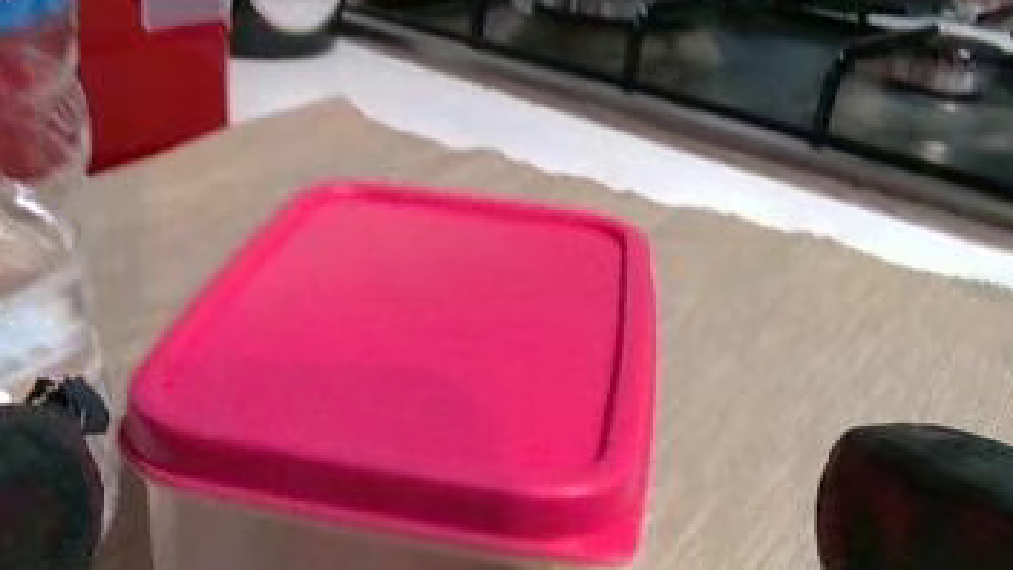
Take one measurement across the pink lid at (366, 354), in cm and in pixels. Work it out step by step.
Real span: about 6.1 cm
Opposite edges: (177, 325), (652, 398)
Apparent span = sqrt((652 - 177)^2 + (398 - 325)^2) = 481 px
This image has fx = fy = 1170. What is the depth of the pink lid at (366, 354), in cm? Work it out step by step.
Depth = focal length * real span / apparent span = 1170 * 6.1 / 481 = 14.8 cm
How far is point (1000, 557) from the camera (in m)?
0.07
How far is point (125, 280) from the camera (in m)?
0.32
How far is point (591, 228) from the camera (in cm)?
19.5
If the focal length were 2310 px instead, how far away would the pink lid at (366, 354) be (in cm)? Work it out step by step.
Depth = focal length * real span / apparent span = 2310 * 6.1 / 481 = 29.3 cm
